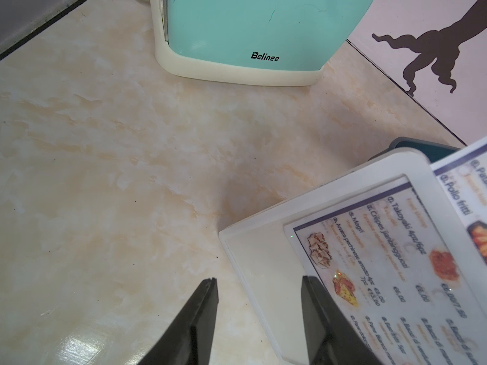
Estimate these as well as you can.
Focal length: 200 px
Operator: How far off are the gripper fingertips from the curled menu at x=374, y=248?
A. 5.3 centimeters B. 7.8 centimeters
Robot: B
